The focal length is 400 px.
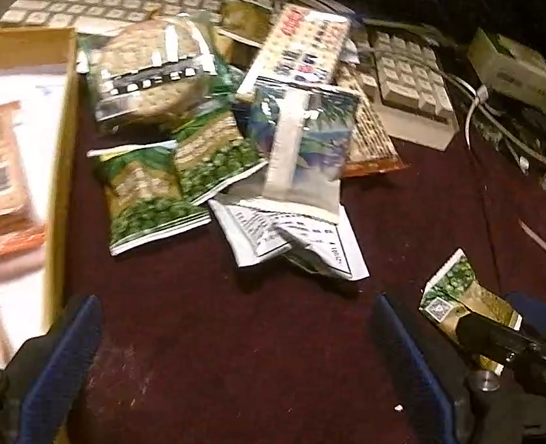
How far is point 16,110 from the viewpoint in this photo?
0.209 metres

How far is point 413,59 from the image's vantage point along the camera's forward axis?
353 mm

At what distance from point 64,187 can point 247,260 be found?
98 mm

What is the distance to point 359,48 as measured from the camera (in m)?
0.333

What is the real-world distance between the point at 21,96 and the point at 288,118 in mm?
192

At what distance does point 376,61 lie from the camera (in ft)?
1.154

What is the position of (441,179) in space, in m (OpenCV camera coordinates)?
(0.135, -0.031, 0.299)

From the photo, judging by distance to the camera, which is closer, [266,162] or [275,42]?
[266,162]

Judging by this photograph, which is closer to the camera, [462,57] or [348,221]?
[348,221]

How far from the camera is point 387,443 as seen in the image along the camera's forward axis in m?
0.168

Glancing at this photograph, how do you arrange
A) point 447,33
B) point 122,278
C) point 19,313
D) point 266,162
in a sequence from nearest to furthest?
point 19,313 → point 122,278 → point 266,162 → point 447,33

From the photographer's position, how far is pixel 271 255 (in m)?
0.199

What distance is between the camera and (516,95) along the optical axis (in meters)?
0.364

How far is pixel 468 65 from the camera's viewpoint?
397 millimetres

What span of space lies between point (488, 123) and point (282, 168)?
268 millimetres

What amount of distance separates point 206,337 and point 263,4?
0.296m

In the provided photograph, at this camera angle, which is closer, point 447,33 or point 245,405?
point 245,405

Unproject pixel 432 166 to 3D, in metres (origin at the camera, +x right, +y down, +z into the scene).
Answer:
(0.130, -0.043, 0.308)

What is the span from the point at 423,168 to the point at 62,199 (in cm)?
25.7

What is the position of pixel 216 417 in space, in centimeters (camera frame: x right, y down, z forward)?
(-2.3, 8.6, 16.0)

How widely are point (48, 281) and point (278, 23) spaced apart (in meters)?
0.234

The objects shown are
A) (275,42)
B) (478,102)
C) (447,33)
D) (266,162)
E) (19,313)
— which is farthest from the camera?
(447,33)

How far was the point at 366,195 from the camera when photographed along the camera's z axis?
265 mm
